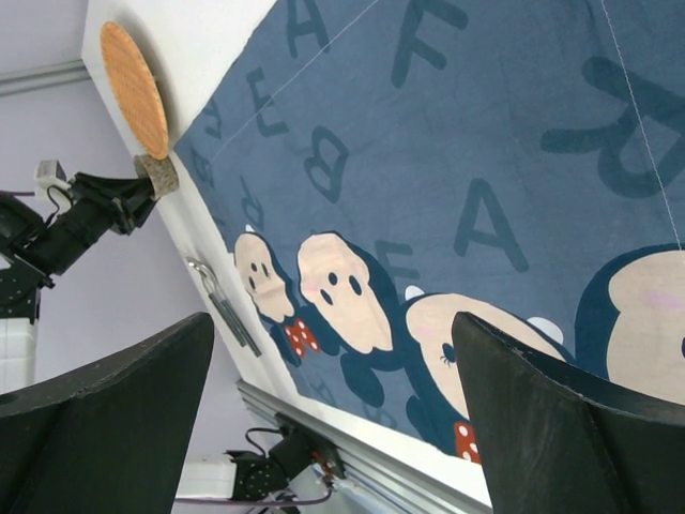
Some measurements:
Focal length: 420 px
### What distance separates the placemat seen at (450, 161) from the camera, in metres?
The placemat seen at (450, 161) has a depth from the camera of 0.252 m.

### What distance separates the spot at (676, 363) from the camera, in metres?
The spot at (676, 363) has a depth from the camera of 0.203 m.

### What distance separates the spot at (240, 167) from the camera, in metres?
The spot at (240, 167) has a depth from the camera of 0.468 m.

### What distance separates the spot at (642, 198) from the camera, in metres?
The spot at (642, 198) has a depth from the camera of 0.184 m.

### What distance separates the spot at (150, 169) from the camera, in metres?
The spot at (150, 169) has a depth from the camera of 0.622 m.

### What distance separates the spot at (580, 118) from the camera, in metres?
The spot at (580, 118) has a depth from the camera of 0.188 m.

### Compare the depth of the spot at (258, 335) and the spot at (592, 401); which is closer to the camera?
Of the spot at (258, 335) and the spot at (592, 401), the shallower in depth is the spot at (592, 401).

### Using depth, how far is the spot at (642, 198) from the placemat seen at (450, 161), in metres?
The actual distance between the spot at (642, 198) and the placemat seen at (450, 161) is close to 0.102 m.

